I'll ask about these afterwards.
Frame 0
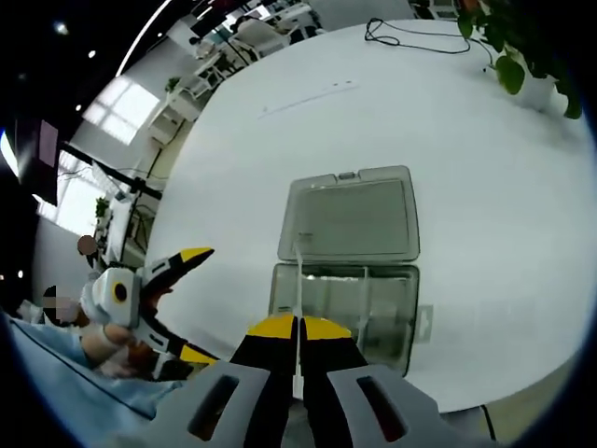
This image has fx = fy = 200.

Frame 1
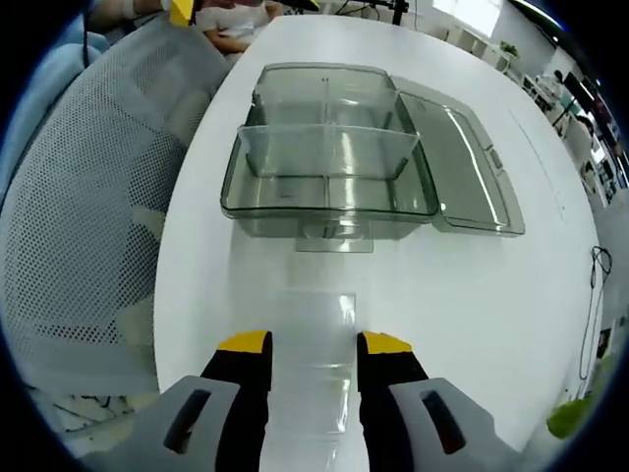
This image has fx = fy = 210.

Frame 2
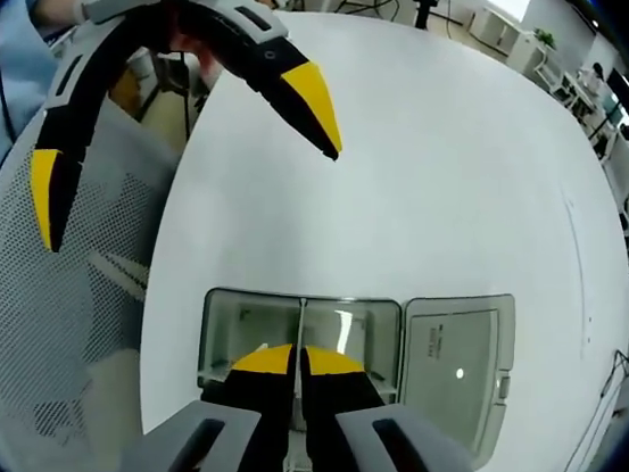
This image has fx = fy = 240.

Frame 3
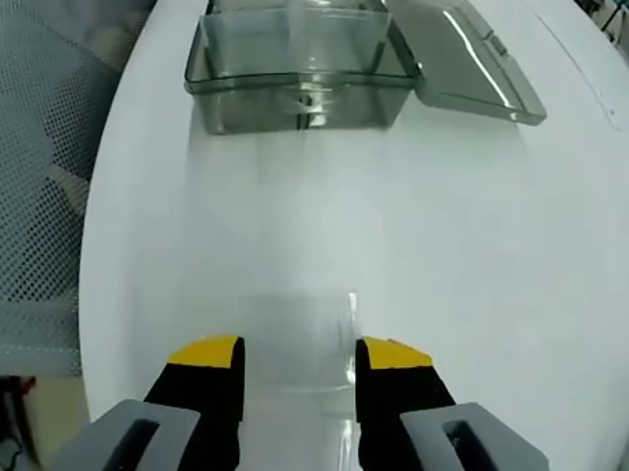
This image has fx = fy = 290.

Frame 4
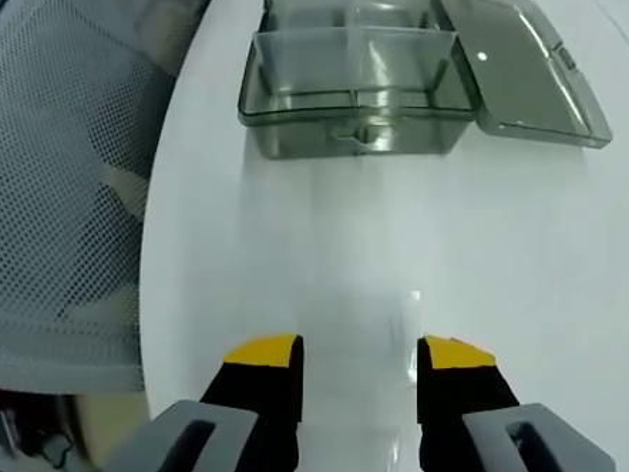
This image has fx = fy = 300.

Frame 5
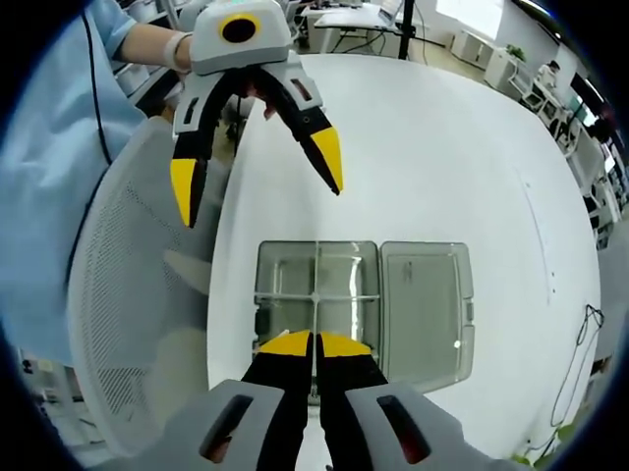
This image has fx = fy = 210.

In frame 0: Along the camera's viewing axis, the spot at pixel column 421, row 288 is 187 mm out.
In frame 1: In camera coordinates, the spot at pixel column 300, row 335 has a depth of 123 mm.
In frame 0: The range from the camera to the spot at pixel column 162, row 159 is 3383 mm.
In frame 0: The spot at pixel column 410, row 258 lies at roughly 170 mm from the camera.
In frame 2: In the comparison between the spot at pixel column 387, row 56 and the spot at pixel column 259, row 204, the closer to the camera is the spot at pixel column 259, row 204.
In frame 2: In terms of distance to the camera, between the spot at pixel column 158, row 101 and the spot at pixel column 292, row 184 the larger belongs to the spot at pixel column 158, row 101.
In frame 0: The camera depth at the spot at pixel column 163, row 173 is 2934 mm.
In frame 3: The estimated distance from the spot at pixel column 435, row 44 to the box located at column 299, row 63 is 102 mm.
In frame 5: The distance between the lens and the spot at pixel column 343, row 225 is 254 mm.
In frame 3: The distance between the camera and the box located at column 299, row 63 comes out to 171 mm.
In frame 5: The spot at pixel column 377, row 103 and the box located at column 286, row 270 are 361 mm apart.
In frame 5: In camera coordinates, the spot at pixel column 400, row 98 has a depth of 345 mm.
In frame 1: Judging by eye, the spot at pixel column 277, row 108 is 183 mm from the camera.
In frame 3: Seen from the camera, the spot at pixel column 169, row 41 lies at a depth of 182 mm.
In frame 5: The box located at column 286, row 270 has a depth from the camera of 240 mm.
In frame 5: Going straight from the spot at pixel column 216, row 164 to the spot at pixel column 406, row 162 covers 292 mm.
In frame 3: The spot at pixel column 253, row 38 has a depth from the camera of 142 mm.
